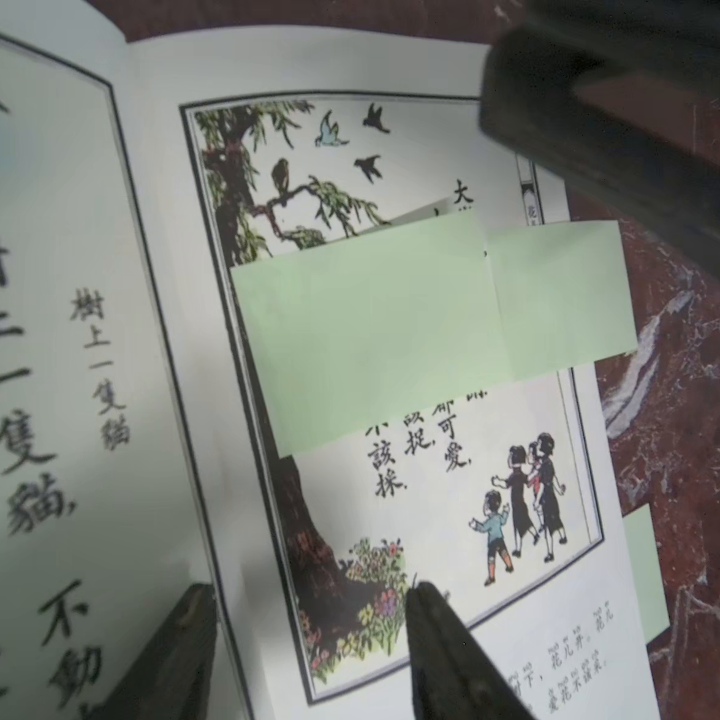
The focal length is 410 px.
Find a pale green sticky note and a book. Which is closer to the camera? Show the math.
Pale green sticky note: pixel (639, 522), depth ≈ 18.0 cm
Book: pixel (6, 187), depth ≈ 8.7 cm
Comparison: 8.7 < 18.0
Closer: book
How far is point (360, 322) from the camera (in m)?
0.132
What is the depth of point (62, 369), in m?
0.092
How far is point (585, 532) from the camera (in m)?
0.168
